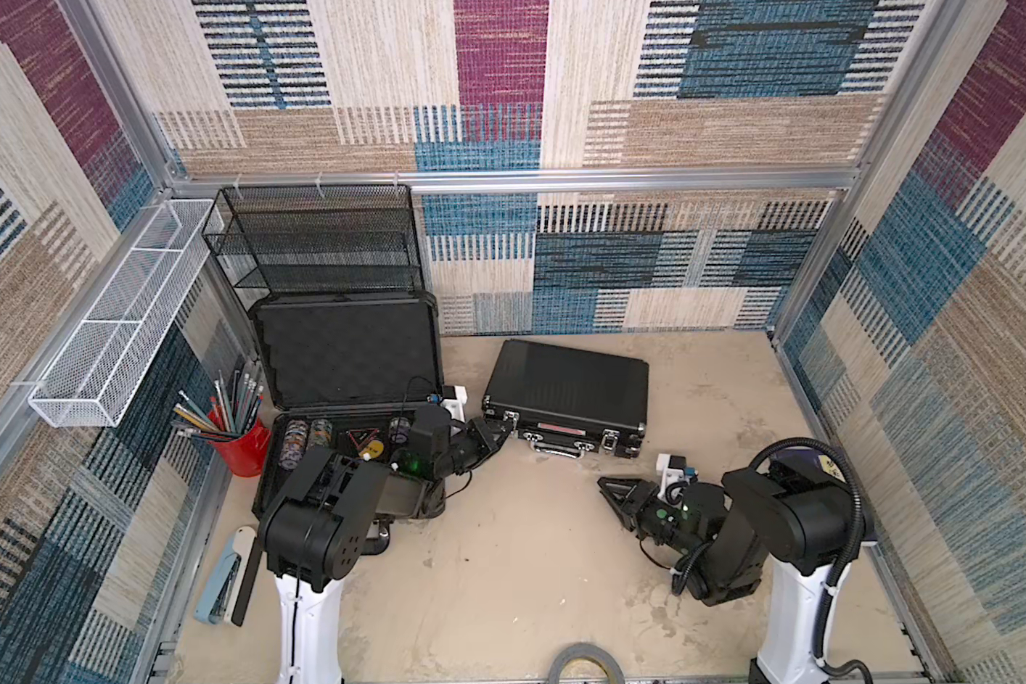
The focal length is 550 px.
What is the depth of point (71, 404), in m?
0.686
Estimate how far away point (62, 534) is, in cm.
72.1
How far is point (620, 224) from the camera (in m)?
1.063
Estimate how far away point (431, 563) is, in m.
0.910
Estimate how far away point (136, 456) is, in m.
0.867
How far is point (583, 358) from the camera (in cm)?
112.5
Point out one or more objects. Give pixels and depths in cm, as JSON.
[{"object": "white wire mesh basket", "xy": [94, 381], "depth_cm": 71.4}, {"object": "black wire mesh shelf", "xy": [281, 241], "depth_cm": 106.9}, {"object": "grey tape roll", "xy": [580, 650], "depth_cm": 79.6}, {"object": "mixed colour chip stack", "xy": [292, 445], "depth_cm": 100.5}, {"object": "red pencil cup", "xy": [245, 452], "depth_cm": 94.7}, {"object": "bundle of coloured pencils", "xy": [227, 414], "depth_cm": 97.7}]
